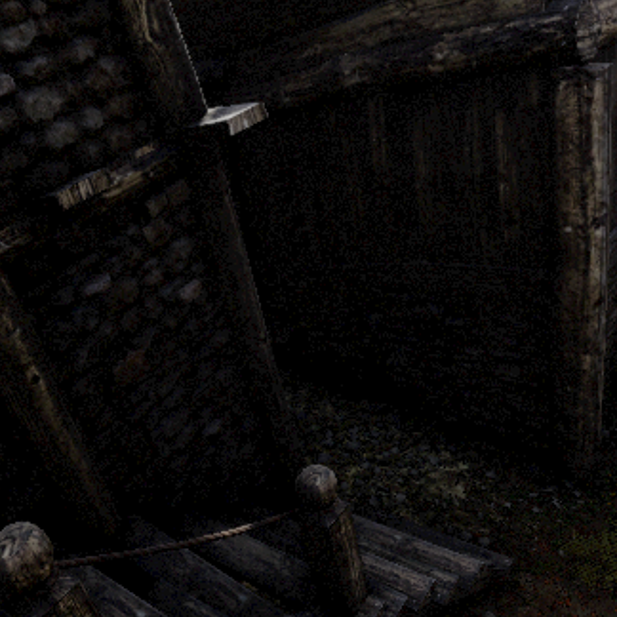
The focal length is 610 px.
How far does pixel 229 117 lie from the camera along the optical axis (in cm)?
515

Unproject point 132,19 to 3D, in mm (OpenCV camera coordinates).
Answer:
(-1427, -2202, 5018)

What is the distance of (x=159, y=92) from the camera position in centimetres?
525

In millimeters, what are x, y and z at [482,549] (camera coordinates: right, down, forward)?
(1922, 2773, 7027)

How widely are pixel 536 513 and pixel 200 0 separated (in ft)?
26.0

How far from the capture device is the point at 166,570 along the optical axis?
4.76 meters

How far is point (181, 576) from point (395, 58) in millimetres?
5978

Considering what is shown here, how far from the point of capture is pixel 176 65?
5252 mm

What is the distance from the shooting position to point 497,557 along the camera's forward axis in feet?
22.7

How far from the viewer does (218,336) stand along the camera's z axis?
244 inches

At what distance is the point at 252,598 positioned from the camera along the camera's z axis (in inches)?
177

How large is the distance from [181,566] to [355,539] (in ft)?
5.06

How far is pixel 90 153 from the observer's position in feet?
15.9

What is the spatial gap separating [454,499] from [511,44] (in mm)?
5012

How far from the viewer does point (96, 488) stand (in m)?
4.79

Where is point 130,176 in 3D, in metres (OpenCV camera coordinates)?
(-1.49, -1.05, 5.04)
